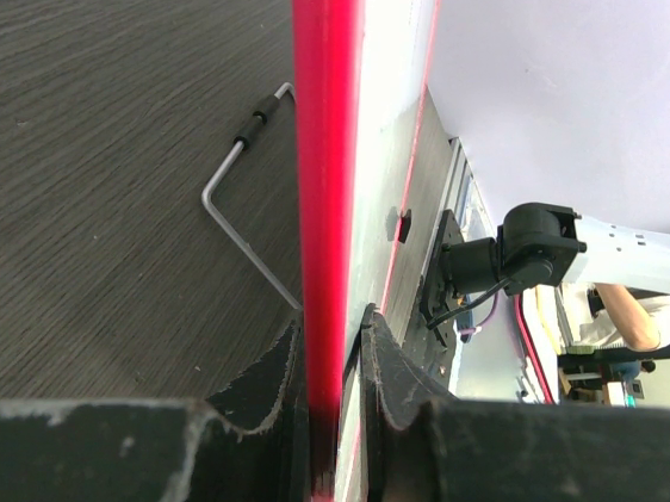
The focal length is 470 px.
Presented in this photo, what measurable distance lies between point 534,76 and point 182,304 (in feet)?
2.16

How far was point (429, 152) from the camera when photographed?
2.114 ft

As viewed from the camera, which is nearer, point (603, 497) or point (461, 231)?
point (603, 497)

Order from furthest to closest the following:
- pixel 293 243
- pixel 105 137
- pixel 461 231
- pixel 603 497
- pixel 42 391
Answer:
pixel 461 231 → pixel 293 243 → pixel 105 137 → pixel 42 391 → pixel 603 497

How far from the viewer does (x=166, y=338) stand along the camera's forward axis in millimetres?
220

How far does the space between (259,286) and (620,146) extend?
26.75 inches

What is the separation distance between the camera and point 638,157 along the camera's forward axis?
0.72 metres

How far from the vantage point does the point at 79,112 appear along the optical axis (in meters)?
0.21

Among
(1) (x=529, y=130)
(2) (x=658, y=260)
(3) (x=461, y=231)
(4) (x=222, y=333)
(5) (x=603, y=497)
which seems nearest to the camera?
(5) (x=603, y=497)

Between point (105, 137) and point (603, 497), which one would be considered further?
point (105, 137)

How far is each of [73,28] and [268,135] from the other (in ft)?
0.44

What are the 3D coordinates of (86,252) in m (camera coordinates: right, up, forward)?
(-0.104, -0.001, 0.196)

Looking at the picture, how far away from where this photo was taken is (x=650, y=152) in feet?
2.33

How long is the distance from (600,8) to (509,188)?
294mm

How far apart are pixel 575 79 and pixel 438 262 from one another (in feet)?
1.24

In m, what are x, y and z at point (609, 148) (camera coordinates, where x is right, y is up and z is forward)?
(0.431, 0.161, 0.725)

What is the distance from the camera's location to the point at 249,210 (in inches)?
11.52

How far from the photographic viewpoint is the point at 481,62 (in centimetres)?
70.3

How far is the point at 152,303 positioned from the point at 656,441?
21.5cm

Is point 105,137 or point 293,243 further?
point 293,243

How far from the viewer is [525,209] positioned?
503mm

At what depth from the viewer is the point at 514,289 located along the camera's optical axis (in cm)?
51.4

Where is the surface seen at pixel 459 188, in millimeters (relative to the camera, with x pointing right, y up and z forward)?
(193, 96, 725)
